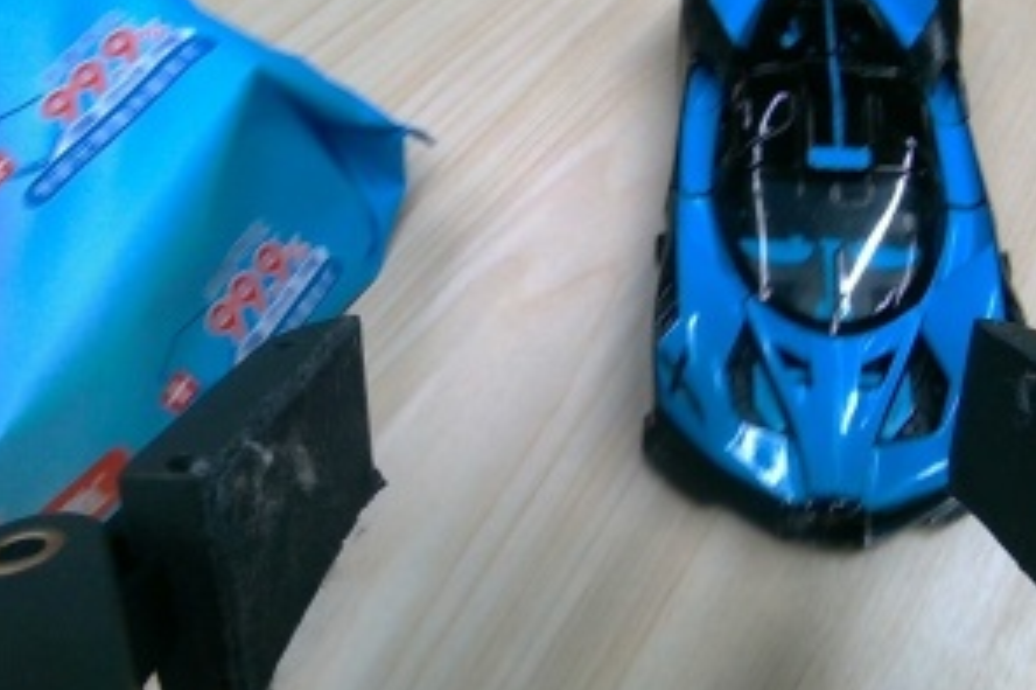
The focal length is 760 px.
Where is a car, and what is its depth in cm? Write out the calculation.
Pixel: (827, 257)
Opposite edges: (665, 212), (996, 237)
Span in the image = √((996 − 665)² + (237 − 212)²) = 332 px
Real span ≈ 6.4 cm
Distance = focal length × real span ÷ span in the image = 760 × 6.4 ÷ 332 = 14.7 cm
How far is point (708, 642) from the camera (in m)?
0.13
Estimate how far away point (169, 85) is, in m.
0.13
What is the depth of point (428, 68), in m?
0.22
